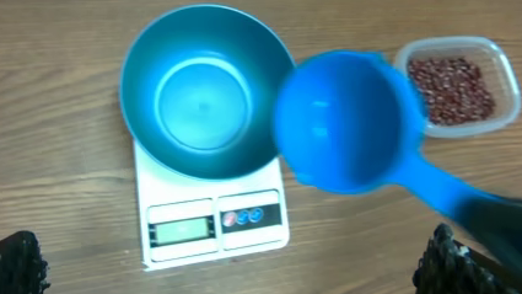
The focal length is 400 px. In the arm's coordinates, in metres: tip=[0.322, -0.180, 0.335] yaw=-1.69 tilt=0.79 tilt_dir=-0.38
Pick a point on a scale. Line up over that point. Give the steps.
Scale: at (209, 219)
Going straight down, the gripper lands at: (155, 240)
Gap right in the picture ≈ 0.053 m
Gap up in the picture ≈ 0.021 m
Picture right, in the arm's axes = (cos(yaw), sin(yaw)) = (cos(-1.69), sin(-1.69)) = (-0.119, -0.993)
Picture up, in the arm's axes = (-sin(yaw), cos(yaw)) = (0.993, -0.119)
Move = gap right × picture right + gap up × picture up = 0.053 × (-0.119, -0.993) + 0.021 × (0.993, -0.119) = (0.015, -0.055) m
Target = tip + move = (0.322, -0.180) + (0.015, -0.055) = (0.337, -0.235) m
Distance to move = √(0.015² + (-0.055)²) = 0.057 m
Lined up to begin with (within 0.02 m)? 0.057 ≥ 0.02, so no
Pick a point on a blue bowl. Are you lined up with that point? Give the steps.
Blue bowl: at (209, 64)
Going straight down, the gripper lands at: (155, 240)
Gap right in the picture ≈ 0.043 m
Gap up in the picture ≈ 0.182 m
Picture right, in the arm's axes = (cos(yaw), sin(yaw)) = (cos(-1.69), sin(-1.69)) = (-0.119, -0.993)
Picture up, in the arm's axes = (-sin(yaw), cos(yaw)) = (0.993, -0.119)
Move = gap right × picture right + gap up × picture up = 0.043 × (-0.119, -0.993) + 0.182 × (0.993, -0.119) = (0.176, -0.064) m
Target = tip + move = (0.322, -0.180) + (0.176, -0.064) = (0.498, -0.244) m
Distance to move = √(0.176² + (-0.064)²) = 0.187 m
Lined up (within 0.02 m)? 0.187 ≥ 0.02, so no
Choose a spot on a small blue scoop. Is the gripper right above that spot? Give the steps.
Small blue scoop: at (349, 113)
Going straight down, the gripper lands at: (155, 240)
Gap right in the picture ≈ 0.102 m
Gap up in the picture ≈ 0.079 m
Picture right, in the arm's axes = (cos(yaw), sin(yaw)) = (cos(-1.69), sin(-1.69)) = (-0.119, -0.993)
Picture up, in the arm's axes = (-sin(yaw), cos(yaw)) = (0.993, -0.119)
Move = gap right × picture right + gap up × picture up = 0.102 × (-0.119, -0.993) + 0.079 × (0.993, -0.119) = (0.066, -0.111) m
Target = tip + move = (0.322, -0.180) + (0.066, -0.111) = (0.388, -0.291) m
Distance to move = √(0.066² + (-0.111)²) = 0.129 m
Lined up (within 0.02 m)? 0.129 ≥ 0.02, so no
